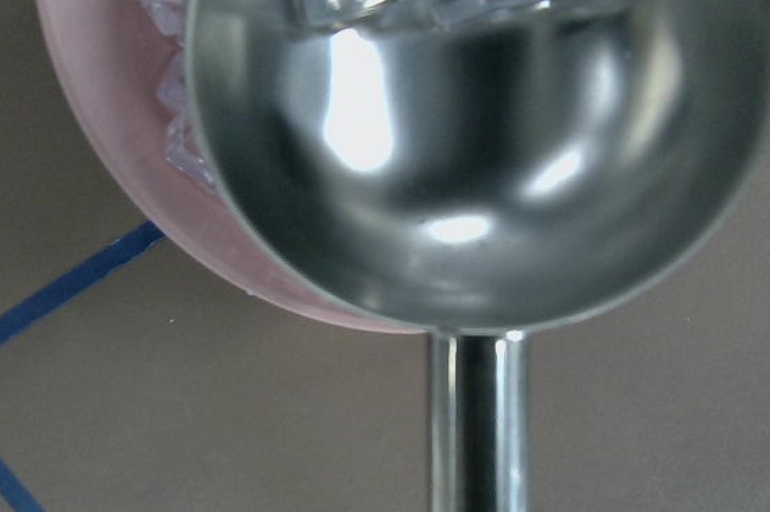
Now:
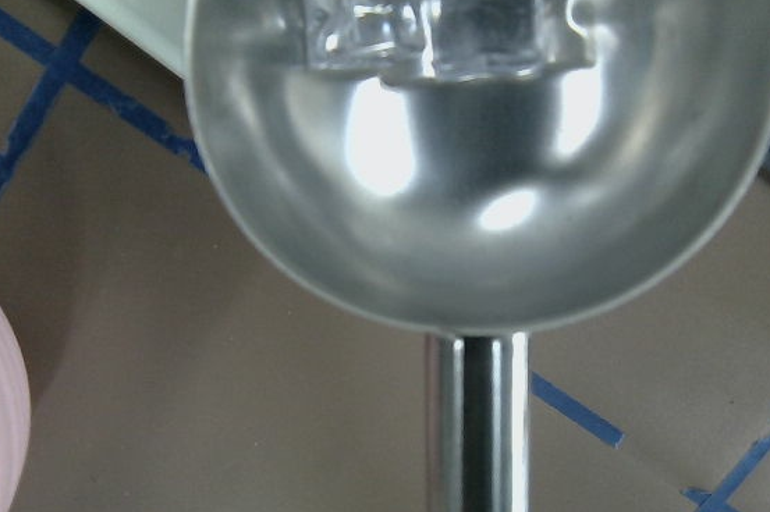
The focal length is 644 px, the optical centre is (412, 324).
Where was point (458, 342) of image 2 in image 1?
moved
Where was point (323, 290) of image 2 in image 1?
moved
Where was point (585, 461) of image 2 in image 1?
out of view
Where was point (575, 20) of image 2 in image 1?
out of view
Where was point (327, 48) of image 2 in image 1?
moved
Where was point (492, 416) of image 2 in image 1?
moved
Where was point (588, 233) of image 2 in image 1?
moved
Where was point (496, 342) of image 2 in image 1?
moved
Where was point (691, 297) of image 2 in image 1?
out of view
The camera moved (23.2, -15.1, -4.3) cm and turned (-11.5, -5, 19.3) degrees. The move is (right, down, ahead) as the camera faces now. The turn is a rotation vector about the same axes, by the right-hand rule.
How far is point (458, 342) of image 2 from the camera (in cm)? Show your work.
In image 1: it moved, so can't triangulate
Depth by eye ≈ 10.8 cm
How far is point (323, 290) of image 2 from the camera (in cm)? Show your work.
In image 1: it moved, so can't triangulate
Depth by eye ≈ 11.7 cm
